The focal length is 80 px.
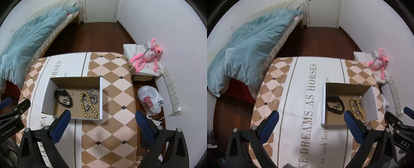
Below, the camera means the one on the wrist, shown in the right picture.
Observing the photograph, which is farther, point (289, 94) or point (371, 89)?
point (289, 94)

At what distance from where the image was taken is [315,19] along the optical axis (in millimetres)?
1576

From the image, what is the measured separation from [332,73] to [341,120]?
0.639 feet

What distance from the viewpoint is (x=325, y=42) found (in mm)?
1284

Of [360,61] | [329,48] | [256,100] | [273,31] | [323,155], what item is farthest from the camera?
[329,48]

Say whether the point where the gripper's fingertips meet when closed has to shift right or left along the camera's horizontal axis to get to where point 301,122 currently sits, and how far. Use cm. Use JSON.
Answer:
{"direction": "left", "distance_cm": 3.0}

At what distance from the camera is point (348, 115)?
95 mm

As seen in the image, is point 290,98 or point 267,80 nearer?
point 290,98

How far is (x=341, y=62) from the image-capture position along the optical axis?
1.209 feet

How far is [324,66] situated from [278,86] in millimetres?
223

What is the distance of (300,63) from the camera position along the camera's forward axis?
372mm

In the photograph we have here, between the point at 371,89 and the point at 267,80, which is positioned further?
the point at 267,80

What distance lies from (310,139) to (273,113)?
180 mm

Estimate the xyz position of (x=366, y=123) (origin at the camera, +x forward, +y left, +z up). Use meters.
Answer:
(0.221, -0.209, -0.132)

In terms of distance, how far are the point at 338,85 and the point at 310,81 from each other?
0.406 feet

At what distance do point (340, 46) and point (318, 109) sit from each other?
1.343 m

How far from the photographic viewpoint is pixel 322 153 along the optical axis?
0.185m

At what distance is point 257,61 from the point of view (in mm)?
314

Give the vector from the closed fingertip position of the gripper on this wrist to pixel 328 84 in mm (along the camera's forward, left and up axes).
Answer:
(105, -53, 46)

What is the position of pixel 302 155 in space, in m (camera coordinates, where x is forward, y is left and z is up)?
(0.184, 0.026, -0.216)

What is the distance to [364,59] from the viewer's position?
29.04 inches

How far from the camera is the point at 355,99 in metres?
0.256

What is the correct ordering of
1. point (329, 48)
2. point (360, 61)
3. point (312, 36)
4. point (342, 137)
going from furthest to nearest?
point (312, 36) → point (329, 48) → point (360, 61) → point (342, 137)

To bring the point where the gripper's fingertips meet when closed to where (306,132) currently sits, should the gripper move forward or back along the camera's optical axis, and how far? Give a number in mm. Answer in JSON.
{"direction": "forward", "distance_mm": 95}

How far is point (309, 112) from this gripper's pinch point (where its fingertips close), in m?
0.136

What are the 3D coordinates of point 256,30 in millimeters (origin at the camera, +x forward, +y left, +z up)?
(546, 603, 634)

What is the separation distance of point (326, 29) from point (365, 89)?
2094mm
